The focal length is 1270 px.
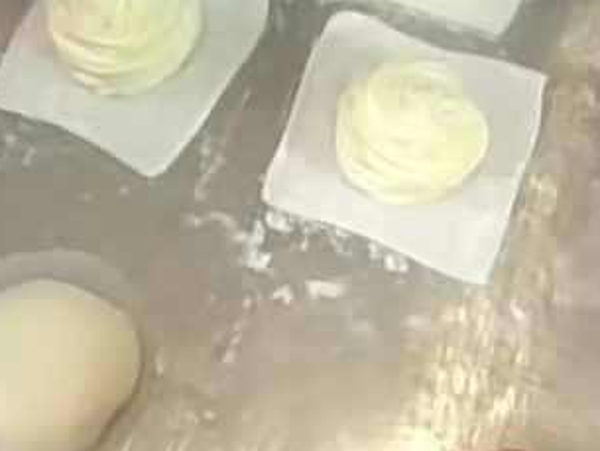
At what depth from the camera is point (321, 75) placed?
556 millimetres

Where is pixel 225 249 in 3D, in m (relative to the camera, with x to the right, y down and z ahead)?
(-0.032, 0.010, 0.546)

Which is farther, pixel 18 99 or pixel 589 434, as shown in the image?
pixel 18 99

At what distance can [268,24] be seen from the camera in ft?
1.868

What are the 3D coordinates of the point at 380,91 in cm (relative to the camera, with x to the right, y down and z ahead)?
(3.2, -5.3, 50.4)

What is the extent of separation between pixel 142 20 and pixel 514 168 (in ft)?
0.547

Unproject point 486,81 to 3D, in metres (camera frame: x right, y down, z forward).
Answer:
(0.082, -0.063, 0.553)

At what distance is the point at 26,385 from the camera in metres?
0.502

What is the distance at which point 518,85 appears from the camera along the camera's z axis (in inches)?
21.71

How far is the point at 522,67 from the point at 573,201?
6.5 centimetres

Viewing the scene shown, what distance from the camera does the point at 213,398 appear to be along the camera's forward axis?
530 millimetres

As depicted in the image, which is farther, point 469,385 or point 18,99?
point 18,99

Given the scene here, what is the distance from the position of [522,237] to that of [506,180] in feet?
0.086

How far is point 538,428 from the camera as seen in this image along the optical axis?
51.0 centimetres

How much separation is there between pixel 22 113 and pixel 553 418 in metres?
0.264

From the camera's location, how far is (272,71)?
563mm

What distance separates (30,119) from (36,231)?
0.052 meters

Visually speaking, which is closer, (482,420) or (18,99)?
(482,420)

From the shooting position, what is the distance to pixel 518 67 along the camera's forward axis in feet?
1.819

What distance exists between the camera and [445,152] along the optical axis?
0.505m

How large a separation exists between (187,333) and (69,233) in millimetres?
67
